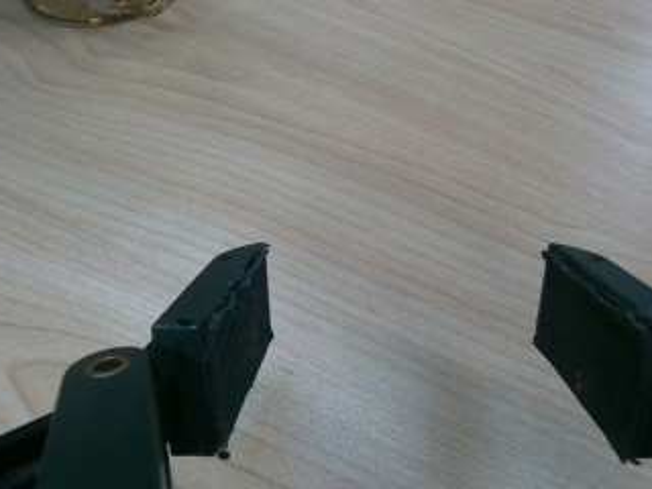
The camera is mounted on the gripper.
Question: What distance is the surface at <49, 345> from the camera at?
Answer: 5.3 inches

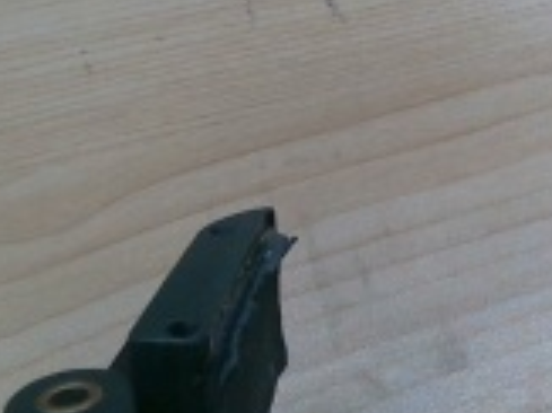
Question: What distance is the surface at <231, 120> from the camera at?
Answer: 6.9 inches

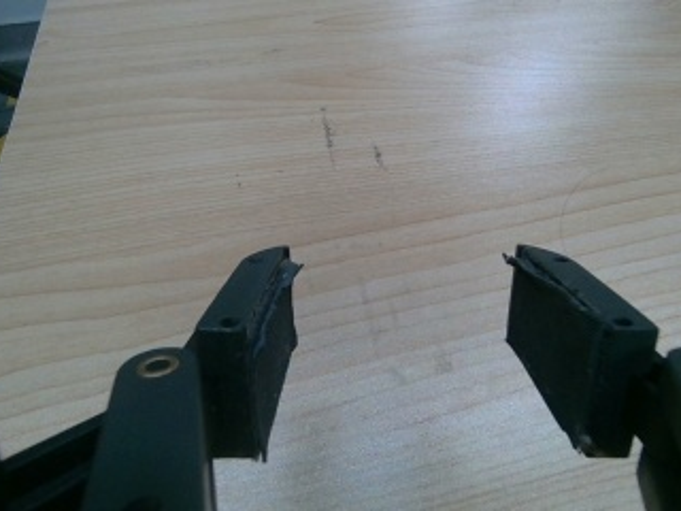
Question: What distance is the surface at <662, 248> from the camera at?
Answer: 7.1 inches

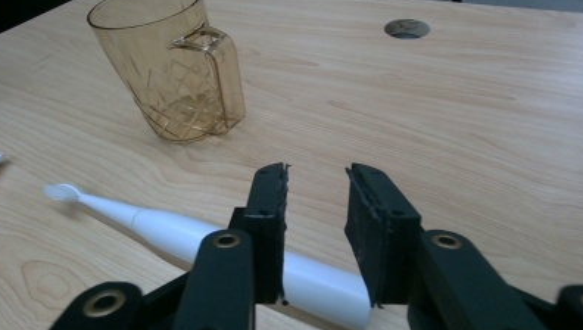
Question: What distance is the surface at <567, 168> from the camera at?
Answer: 8.4 inches

